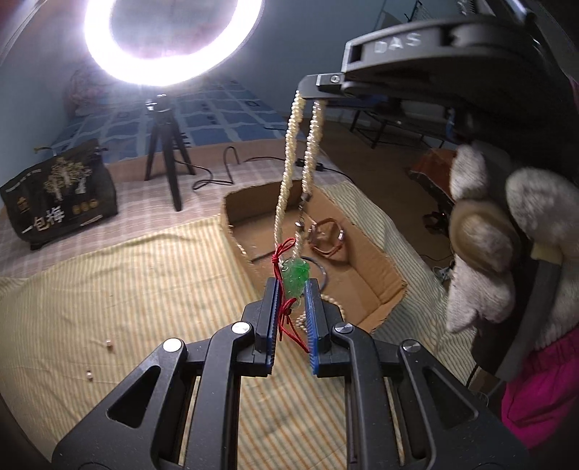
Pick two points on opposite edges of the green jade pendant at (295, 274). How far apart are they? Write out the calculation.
Actual size ≈ 2.4 cm
Endpoints: (295, 257), (295, 298)
Apparent size = 298 - 257 = 41 px
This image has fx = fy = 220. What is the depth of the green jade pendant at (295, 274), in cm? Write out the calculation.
Depth = focal length · actual size / apparent size = 220 · 2.4 / 41 = 12.9 cm
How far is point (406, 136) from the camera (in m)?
2.479
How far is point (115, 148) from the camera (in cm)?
46.1
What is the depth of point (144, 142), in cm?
51.2
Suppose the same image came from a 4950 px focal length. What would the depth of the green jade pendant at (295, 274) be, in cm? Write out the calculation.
Depth = focal length · actual size / apparent size = 4950 · 2.4 / 41 = 289.8 cm
